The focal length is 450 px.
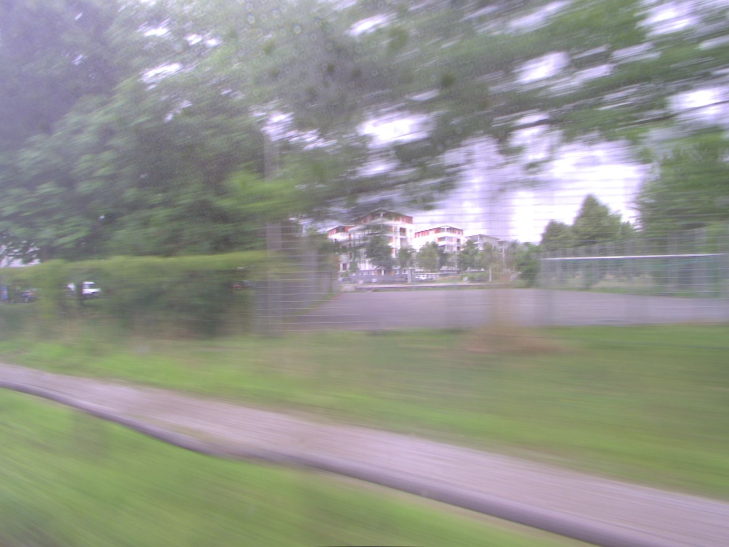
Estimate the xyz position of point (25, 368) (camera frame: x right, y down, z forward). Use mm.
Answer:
(-6085, 1643, 8052)

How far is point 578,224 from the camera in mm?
47029

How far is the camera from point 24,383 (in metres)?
6.86

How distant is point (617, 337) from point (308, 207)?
8105 mm

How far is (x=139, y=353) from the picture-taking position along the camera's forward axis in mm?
7877

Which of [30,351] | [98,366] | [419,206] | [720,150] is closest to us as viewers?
[720,150]

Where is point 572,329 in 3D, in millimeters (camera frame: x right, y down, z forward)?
(5683, 1464, 12130)

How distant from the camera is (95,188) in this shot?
1258cm

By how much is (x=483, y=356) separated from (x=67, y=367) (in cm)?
712

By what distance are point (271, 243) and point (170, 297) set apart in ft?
15.1

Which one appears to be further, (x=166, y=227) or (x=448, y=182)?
(x=166, y=227)

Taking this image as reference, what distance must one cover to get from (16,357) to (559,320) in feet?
43.5

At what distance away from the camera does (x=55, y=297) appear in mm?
9406

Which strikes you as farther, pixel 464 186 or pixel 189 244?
pixel 189 244

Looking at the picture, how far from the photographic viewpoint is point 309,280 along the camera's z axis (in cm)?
2567

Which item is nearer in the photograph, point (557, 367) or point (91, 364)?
point (557, 367)

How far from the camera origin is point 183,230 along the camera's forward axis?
12.6m

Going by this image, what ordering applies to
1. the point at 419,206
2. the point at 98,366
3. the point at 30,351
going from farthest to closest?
the point at 419,206
the point at 30,351
the point at 98,366

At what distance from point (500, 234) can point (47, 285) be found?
30.8 ft

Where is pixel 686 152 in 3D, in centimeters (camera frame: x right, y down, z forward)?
(429, -156, 595)

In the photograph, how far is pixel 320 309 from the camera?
25581 millimetres

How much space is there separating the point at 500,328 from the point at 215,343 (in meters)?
6.82

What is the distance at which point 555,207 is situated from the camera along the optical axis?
12.4 metres
